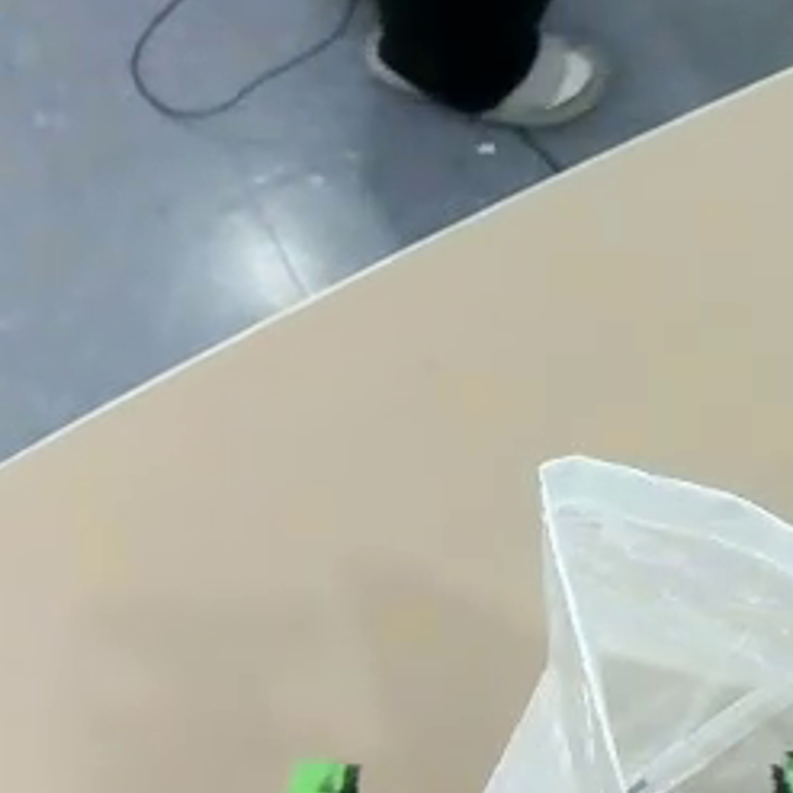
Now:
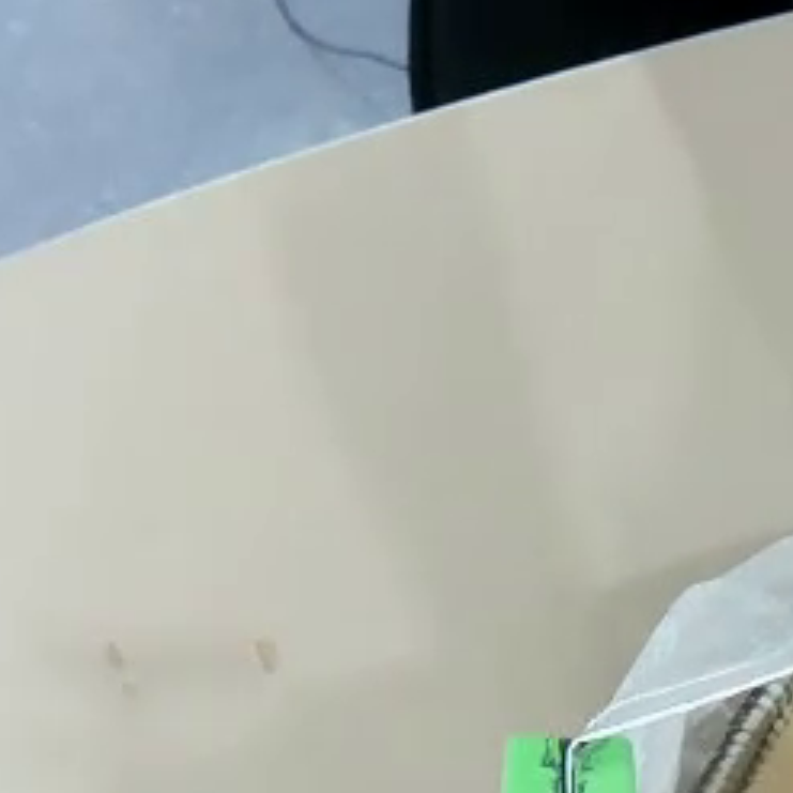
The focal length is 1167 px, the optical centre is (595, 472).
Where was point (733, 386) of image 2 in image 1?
[528, 635]
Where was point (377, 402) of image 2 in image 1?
[155, 710]
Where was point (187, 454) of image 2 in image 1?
out of view
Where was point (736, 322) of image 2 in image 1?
[524, 560]
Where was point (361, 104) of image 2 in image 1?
[240, 192]
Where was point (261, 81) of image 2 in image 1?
[137, 184]
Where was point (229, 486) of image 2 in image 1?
out of view
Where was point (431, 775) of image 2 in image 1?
out of view
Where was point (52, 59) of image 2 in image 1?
out of view
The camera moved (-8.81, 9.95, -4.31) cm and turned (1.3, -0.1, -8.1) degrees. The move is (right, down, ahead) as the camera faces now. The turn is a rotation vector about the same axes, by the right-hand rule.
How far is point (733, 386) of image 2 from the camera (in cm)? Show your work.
Same point in image 1: (528, 635)
Lens distortion: small
With the camera's turn undone = (528, 635) rotated by (-1.3, 0.1, 8.1) degrees = (506, 651)
Parallax in y = 651 − 386 = 265 px
Pixels from centre = 651 − 472 = 179 px
Depth = (focal length × move down − pixels from centre × move ahead) ÷ parallax = (1167 × 9.95 − 179 × (-4.31)) ÷ 265 = (11611.65 − (-771.49)) ÷ 265 = 12383.14 ÷ 265 = 46.7 cm
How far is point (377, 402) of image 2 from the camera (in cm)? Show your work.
Same point in image 1: (155, 710)
Lens distortion: too large to triangulate
Depth by eye ≈ 44.3 cm
